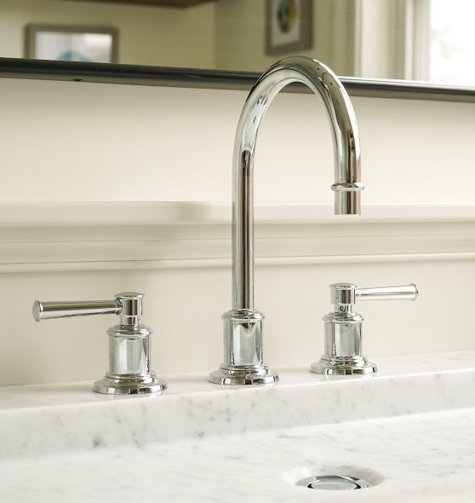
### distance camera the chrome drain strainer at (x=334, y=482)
94.2 cm

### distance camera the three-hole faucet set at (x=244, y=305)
105.2 cm

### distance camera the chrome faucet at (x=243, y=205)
104.0 cm

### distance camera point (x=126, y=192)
108.8 cm

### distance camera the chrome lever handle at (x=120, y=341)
101.6 cm

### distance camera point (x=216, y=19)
110.0 cm

